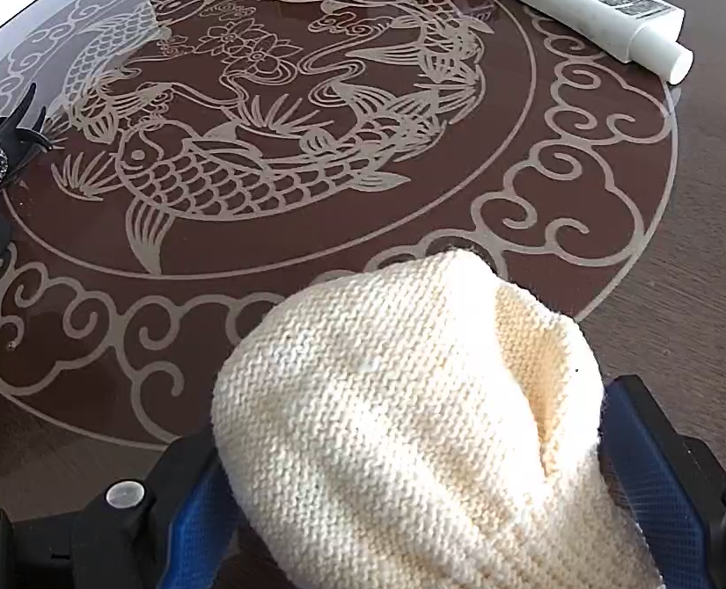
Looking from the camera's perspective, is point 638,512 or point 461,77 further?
point 461,77

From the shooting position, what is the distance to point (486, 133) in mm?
177

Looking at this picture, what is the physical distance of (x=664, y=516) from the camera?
7.2 cm

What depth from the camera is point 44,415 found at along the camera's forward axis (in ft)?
0.447

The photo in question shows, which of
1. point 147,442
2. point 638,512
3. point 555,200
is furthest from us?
point 555,200

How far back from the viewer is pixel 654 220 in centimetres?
15.0

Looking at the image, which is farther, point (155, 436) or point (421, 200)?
point (421, 200)

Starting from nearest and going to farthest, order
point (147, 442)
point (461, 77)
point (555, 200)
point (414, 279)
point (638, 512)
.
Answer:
1. point (638, 512)
2. point (414, 279)
3. point (147, 442)
4. point (555, 200)
5. point (461, 77)

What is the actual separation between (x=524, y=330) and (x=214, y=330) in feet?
0.277

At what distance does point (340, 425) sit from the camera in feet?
0.286

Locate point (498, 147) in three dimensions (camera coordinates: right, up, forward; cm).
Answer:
(4.5, 4.9, 17.2)

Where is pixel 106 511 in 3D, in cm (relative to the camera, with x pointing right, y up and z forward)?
(-4.1, -3.4, 7.4)

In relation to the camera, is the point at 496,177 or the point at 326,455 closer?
the point at 326,455

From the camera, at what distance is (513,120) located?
7.02 inches

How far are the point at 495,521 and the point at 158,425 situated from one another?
0.091 metres

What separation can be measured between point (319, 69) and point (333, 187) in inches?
2.72

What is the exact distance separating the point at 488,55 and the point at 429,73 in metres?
0.028

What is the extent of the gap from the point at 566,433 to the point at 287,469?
0.161ft

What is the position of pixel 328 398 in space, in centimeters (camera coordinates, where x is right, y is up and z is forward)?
(-0.6, -1.7, 9.0)

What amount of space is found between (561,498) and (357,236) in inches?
3.83

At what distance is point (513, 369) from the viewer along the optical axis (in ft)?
0.324

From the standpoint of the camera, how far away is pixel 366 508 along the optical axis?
0.082 meters

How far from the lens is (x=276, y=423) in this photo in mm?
89
